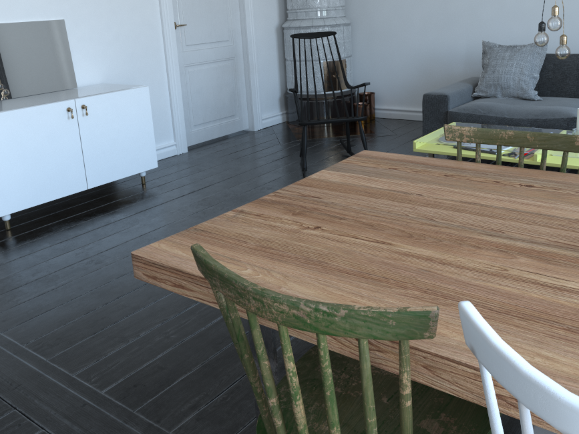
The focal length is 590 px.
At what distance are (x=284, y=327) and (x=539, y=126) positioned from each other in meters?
3.74

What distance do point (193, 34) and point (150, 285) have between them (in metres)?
3.10

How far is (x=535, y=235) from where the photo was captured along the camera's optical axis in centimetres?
129

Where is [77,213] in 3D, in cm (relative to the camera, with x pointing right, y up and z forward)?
(-138, 2, 386)

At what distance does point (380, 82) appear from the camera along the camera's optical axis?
6.10 meters

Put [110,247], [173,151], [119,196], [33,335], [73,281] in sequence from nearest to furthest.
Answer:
[33,335]
[73,281]
[110,247]
[119,196]
[173,151]

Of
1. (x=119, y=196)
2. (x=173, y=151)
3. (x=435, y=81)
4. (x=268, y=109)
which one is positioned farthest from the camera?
(x=268, y=109)

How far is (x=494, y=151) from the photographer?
3.26 metres

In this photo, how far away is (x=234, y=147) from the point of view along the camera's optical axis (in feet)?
17.6

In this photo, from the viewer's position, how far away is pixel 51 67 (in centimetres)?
410

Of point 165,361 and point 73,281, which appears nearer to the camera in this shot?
point 165,361

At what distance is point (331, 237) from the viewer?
135 centimetres

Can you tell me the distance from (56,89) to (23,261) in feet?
5.03

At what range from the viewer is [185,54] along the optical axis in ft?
17.0

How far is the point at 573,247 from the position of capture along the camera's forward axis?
1227 millimetres

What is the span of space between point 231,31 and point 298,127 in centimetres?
119

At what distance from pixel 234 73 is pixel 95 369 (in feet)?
13.2

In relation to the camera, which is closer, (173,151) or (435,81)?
(173,151)

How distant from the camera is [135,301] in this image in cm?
267

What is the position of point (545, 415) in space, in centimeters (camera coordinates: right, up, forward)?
(28, -22, 68)

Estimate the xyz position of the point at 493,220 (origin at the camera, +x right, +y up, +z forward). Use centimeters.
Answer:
(48, -1, 139)

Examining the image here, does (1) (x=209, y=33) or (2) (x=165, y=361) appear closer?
(2) (x=165, y=361)

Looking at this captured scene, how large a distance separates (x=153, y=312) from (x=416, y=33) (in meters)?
4.25
